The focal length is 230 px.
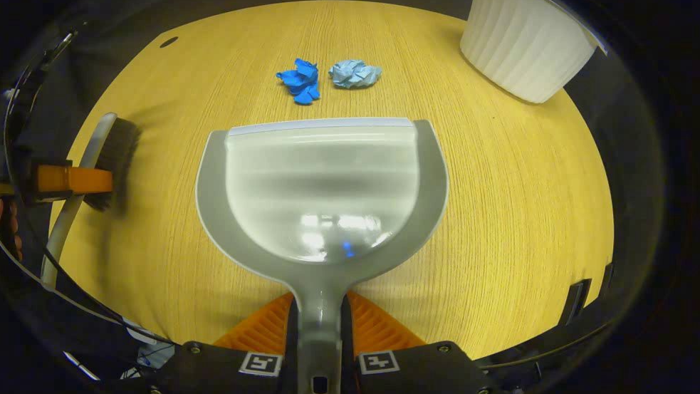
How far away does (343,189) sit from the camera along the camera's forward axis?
0.586 ft

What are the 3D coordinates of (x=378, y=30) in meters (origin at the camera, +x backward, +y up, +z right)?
(-0.279, 0.308, 0.061)

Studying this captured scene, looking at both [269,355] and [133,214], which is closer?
[269,355]

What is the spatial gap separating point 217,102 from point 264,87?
0.062 meters

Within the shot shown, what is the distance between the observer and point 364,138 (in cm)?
18.3

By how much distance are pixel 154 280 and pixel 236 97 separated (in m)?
0.257

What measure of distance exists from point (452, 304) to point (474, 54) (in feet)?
1.224

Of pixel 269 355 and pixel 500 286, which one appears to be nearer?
pixel 269 355

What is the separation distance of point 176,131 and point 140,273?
200 mm

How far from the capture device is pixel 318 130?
0.181 metres

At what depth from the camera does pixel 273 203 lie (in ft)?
0.573

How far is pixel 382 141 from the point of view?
0.604 feet

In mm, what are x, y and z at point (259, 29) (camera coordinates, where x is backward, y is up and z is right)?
(-274, 341, -144)

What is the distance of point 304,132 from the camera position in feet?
0.593

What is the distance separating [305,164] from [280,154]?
0.025 meters

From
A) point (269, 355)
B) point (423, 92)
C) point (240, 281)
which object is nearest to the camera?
point (269, 355)

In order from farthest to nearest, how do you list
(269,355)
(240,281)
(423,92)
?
(423,92)
(240,281)
(269,355)

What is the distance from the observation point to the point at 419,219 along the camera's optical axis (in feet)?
0.534

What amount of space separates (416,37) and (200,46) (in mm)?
386

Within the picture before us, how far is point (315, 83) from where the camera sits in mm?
225

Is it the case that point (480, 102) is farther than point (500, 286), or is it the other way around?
point (480, 102)

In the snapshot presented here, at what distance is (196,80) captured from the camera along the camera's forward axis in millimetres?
231

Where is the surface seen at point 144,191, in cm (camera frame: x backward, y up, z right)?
(-18.2, 0.8, -23.5)
